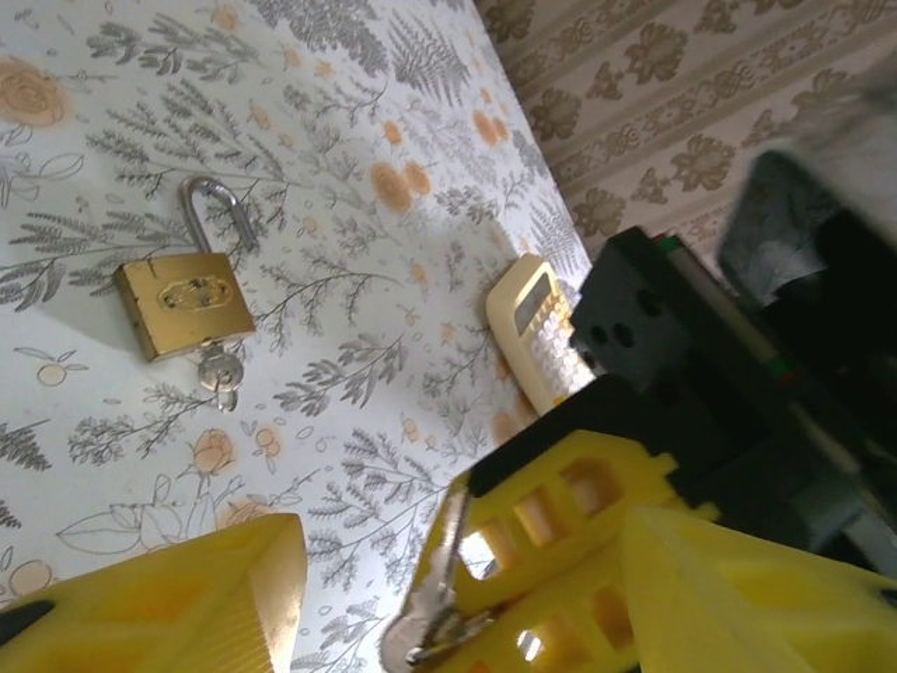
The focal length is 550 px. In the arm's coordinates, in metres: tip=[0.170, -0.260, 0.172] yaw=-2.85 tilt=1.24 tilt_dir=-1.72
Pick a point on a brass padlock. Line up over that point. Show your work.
Brass padlock: at (182, 302)
Spot straight below the gripper: (92, 612)
Gap right in the image ≈ -0.009 m (measured parallel to the ground, though from here the point appears right of the landing spot)
Gap up in the image ≈ 0.111 m
Image right, in the arm's axes = (cos(yaw), sin(yaw)) = (cos(-2.85), sin(-2.85)) = (-0.958, -0.287)
Image up, in the arm's axes = (-sin(yaw), cos(yaw)) = (0.287, -0.958)
Move = gap right × image right + gap up × image up = -0.009 × (-0.958, -0.287) + 0.111 × (0.287, -0.958) = (0.040, -0.104) m
Goal = tip + move = (0.170, -0.260) + (0.040, -0.104) = (0.210, -0.364) m
Length of the move = √(0.040² + (-0.104)²) = 0.111 m
Lined up already (within 0.02 m)? 0.111 ≥ 0.02, so no
